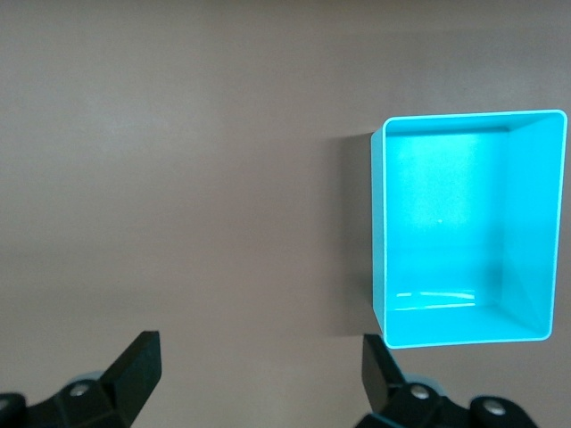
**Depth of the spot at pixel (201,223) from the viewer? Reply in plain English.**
The distance from the camera to the spot at pixel (201,223) comes out to 55.8 cm.

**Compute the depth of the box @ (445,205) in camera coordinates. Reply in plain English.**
Relative to the camera, the box @ (445,205) sits at a depth of 55.7 cm.

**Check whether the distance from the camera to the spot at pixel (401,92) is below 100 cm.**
Yep.

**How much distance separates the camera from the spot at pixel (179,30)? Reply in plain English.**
As far as I can tell, the spot at pixel (179,30) is 51.4 cm from the camera.

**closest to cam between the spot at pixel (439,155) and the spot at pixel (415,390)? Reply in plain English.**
Of the spot at pixel (439,155) and the spot at pixel (415,390), the one in front from the camera's view is the spot at pixel (415,390).

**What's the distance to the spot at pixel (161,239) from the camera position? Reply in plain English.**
The spot at pixel (161,239) appears at a camera distance of 56.2 cm.

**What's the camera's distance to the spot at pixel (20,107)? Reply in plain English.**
From where the picture was taken, the spot at pixel (20,107) is about 52.8 cm away.

